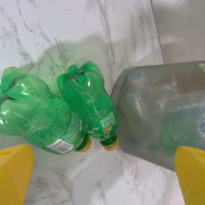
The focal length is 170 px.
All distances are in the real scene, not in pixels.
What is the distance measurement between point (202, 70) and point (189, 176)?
0.760ft

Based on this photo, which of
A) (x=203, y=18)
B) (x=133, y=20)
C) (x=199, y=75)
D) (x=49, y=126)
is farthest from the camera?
(x=203, y=18)

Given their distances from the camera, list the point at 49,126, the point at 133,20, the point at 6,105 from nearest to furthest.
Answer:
the point at 6,105, the point at 49,126, the point at 133,20

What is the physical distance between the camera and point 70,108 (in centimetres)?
19.5

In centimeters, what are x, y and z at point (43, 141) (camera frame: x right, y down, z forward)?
(-6.1, 4.1, 17.2)

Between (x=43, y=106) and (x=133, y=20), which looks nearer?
(x=43, y=106)

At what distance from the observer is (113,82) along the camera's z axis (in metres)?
0.348

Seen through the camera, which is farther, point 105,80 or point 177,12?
point 177,12

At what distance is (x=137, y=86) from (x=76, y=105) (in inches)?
5.64

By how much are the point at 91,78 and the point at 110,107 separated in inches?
2.17

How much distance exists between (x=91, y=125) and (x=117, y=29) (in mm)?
212

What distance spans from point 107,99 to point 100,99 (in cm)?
1.5

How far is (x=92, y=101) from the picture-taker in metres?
0.218

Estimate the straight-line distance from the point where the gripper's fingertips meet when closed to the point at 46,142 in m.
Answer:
0.099

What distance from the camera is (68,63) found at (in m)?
0.248

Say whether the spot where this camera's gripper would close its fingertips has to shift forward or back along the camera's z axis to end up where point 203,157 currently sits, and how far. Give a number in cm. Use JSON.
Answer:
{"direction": "back", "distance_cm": 1.9}

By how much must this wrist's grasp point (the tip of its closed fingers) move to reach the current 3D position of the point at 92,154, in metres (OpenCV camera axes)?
(-0.020, 0.070, 0.222)

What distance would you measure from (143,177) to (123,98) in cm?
35.1

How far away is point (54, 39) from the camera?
22.5 centimetres

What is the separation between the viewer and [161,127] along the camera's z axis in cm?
27.3

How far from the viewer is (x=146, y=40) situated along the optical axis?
452 mm

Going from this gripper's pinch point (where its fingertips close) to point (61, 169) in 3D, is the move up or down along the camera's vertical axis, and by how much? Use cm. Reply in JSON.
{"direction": "down", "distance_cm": 7.5}

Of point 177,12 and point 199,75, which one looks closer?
point 199,75

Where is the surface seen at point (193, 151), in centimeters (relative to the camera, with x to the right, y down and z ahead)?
(4.5, 2.4, 8.2)

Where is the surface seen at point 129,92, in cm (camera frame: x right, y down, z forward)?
(5.3, -2.0, 32.0)

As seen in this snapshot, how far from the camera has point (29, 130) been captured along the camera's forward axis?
0.151 meters

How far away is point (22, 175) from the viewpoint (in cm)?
8.5
